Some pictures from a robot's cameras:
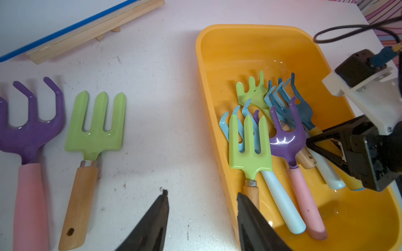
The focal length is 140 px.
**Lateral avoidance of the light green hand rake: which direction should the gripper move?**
right

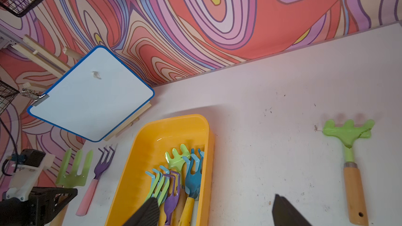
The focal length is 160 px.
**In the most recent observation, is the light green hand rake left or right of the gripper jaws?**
right

